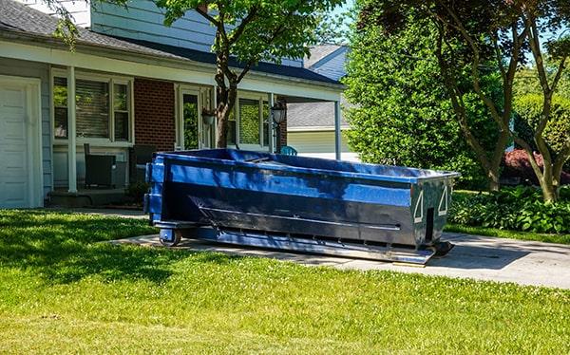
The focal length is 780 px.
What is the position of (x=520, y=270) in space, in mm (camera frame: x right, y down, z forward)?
(2856, 1125, 9430)

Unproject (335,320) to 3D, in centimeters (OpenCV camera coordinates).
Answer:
(44, 123, 668)

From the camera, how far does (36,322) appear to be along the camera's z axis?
22.0ft

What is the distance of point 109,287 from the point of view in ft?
25.8

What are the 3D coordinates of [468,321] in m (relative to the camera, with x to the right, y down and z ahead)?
(1.57, 1.23, 6.62)

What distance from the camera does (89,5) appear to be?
17.5 metres

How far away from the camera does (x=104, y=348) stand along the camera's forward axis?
5746 mm

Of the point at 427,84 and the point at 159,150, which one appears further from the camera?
the point at 427,84

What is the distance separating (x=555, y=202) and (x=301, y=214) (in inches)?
285

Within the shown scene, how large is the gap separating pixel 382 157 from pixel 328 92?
3267 millimetres

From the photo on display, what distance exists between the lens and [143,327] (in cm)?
648

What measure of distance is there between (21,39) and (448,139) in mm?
14576

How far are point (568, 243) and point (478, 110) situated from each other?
12.2m

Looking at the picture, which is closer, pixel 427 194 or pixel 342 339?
pixel 342 339

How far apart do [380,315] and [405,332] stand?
0.59 m

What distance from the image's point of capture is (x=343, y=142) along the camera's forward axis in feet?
119

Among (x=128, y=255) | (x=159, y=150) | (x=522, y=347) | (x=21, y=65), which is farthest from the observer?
(x=159, y=150)

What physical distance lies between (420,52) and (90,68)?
12.4 m

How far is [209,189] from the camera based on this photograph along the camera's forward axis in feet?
34.1

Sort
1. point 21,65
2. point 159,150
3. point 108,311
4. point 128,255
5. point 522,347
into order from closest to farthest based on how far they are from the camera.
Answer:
point 522,347, point 108,311, point 128,255, point 21,65, point 159,150

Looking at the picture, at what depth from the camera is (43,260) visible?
903 centimetres

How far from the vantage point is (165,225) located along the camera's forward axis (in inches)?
404

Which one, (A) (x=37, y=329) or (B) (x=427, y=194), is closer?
(A) (x=37, y=329)
